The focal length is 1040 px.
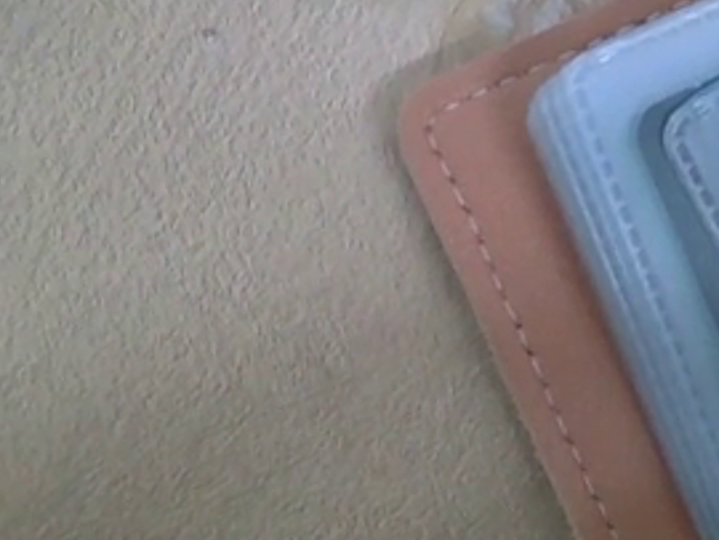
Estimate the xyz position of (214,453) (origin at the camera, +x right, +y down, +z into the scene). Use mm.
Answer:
(-14, 18, 107)

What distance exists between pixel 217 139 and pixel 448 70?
24mm

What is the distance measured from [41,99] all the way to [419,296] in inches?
1.67

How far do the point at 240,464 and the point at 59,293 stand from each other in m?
0.025

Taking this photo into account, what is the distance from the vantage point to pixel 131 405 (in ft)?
0.352

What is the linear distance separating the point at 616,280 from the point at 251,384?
38 millimetres

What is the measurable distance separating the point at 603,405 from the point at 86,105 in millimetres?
60

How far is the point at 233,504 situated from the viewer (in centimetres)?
10.7

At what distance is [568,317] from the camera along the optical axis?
4.05 inches

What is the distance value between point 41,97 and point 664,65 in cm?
6.1

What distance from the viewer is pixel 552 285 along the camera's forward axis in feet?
0.337

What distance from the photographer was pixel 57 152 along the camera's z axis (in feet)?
0.349

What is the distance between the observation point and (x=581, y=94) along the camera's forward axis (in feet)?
0.287

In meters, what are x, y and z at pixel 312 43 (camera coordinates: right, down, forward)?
(-0.005, -0.023, 0.104)

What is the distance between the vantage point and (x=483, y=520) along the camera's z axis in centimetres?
10.5

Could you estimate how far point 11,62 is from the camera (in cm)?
10.6

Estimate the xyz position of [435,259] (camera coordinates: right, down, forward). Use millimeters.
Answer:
(8, -1, 104)

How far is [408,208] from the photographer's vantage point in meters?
0.104
